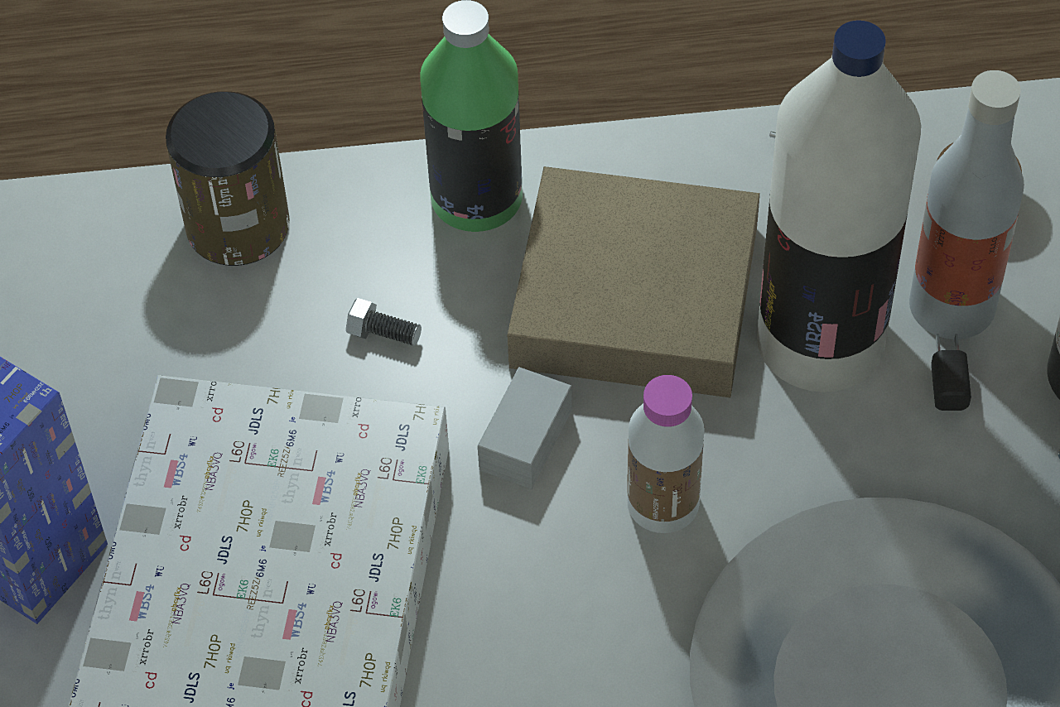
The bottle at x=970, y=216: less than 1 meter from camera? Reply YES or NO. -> NO
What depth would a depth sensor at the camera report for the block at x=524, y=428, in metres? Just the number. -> 1.68
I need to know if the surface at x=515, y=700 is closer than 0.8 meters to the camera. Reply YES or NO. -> NO
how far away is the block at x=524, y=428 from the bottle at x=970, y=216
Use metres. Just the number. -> 0.32
